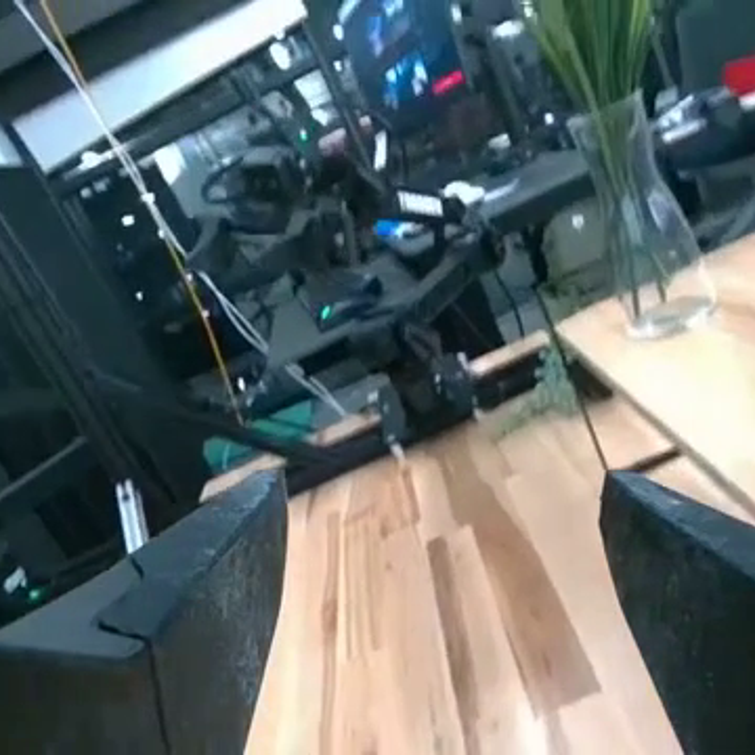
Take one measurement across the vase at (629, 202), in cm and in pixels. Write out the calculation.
Real size ≈ 14.3 cm
Endpoints: (594, 111), (679, 332)
Size in pixels = √((679 - 594)² + (332 - 111)²) = 237 px
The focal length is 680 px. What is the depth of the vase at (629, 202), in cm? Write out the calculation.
Depth = focal length × real size / size in pixels = 680 × 14.3 / 237 = 41.0 cm
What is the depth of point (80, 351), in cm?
77.9
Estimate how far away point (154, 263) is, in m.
3.675
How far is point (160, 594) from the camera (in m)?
0.065
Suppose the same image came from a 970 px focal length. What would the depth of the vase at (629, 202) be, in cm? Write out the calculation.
Depth = focal length × real size / size in pixels = 970 × 14.3 / 237 = 58.5 cm
